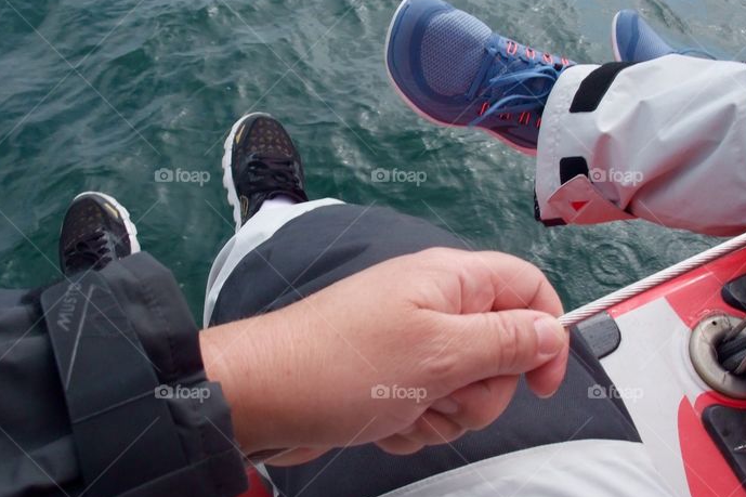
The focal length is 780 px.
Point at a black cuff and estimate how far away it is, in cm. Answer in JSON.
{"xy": [135, 413], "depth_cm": 35.7}
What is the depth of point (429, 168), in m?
0.984
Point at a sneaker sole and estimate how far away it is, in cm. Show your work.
Pixel: (421, 110)
Opposite edges: (387, 30), (527, 154)
Apparent size = √((527 − 387)² + (154 − 30)²) = 187 px
Actual size ≈ 21.5 cm
Distance from the camera = focal length × actual size ÷ apparent size = 780 × 21.5 ÷ 187 = 89.7 cm
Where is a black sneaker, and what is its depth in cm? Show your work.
Pixel: (260, 166)
Opposite edges: (239, 229), (263, 113)
Apparent size = √((263 − 239)² + (229 − 113)²) = 118 px
Actual size ≈ 13.9 cm
Distance from the camera = focal length × actual size ÷ apparent size = 780 × 13.9 ÷ 118 = 91.9 cm
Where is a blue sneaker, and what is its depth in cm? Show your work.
Pixel: (468, 72)
Opposite edges: (390, 28), (541, 113)
Apparent size = √((541 − 390)² + (113 − 28)²) = 173 px
Actual size ≈ 20.3 cm
Distance from the camera = focal length × actual size ÷ apparent size = 780 × 20.3 ÷ 173 = 91.5 cm
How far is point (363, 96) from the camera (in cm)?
105.5
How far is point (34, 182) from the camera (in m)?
0.969
